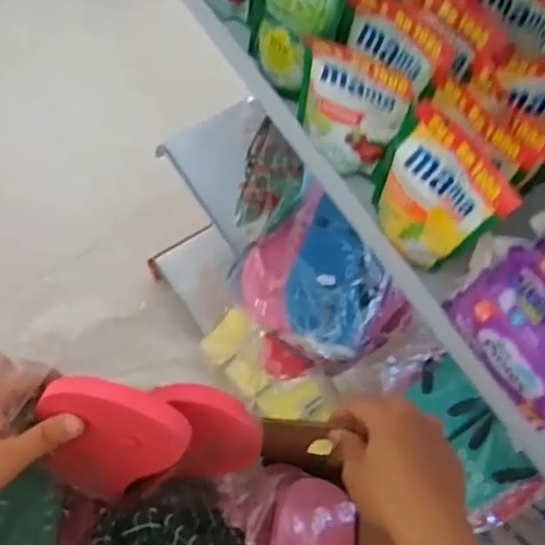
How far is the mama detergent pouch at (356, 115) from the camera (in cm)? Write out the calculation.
Opposite edges: (306, 54), (411, 110)
Actual span ≈ 8.8 cm
Span in the image = √((411 - 306)² + (110 - 54)²) = 119 px
Focal length ≈ 630 px
Distance = focal length · actual span / span in the image = 630 · 8.8 / 119 = 46.6 cm
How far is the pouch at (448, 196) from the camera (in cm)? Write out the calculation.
Opposite edges: (419, 104), (507, 215)
Actual span ≈ 9.9 cm
Span in the image = √((507 - 419)² + (215 - 104)²) = 142 px
Distance = focal length · actual span / span in the image = 630 · 9.9 / 142 = 43.9 cm
